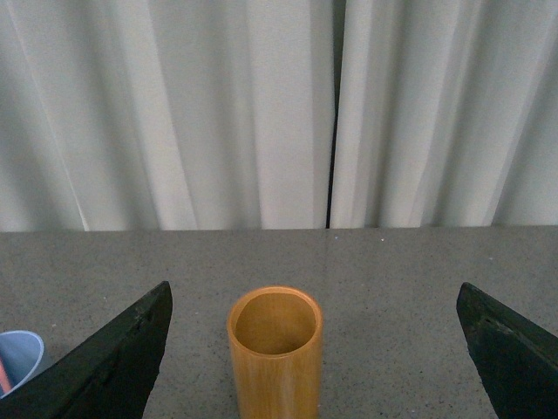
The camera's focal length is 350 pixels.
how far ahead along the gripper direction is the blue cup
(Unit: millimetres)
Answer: 141 mm.
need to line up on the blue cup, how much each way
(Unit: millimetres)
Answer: Left by 253 mm; down by 220 mm.
